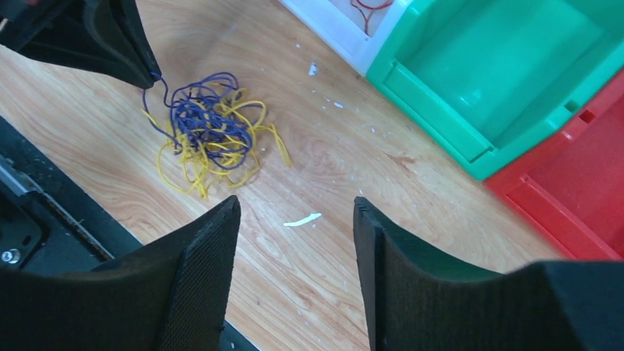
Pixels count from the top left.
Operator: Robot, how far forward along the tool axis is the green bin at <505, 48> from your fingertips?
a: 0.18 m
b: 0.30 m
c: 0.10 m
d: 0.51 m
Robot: a
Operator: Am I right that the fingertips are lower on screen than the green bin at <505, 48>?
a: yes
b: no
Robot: a
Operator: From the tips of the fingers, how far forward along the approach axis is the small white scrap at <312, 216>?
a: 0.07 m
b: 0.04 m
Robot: a
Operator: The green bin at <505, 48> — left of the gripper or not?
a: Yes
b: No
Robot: b
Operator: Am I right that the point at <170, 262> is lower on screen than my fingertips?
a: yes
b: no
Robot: a
